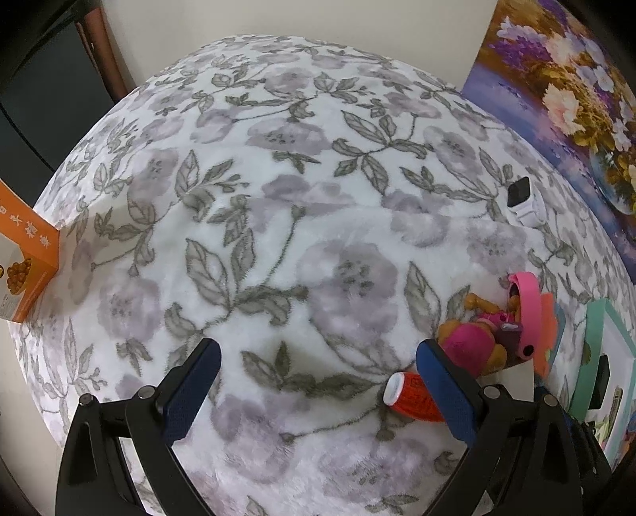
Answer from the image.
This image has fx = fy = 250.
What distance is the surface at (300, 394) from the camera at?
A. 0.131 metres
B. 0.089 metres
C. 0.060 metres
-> A. 0.131 metres
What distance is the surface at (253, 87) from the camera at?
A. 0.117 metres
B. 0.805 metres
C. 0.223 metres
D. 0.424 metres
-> C. 0.223 metres
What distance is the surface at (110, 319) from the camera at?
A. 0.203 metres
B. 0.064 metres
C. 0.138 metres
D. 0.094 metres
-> C. 0.138 metres
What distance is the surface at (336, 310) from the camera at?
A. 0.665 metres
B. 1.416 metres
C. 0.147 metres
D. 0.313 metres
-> C. 0.147 metres
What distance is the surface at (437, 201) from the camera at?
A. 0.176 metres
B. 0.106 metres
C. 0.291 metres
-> A. 0.176 metres
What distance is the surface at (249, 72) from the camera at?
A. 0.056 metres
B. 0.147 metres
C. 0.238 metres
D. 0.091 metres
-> C. 0.238 metres
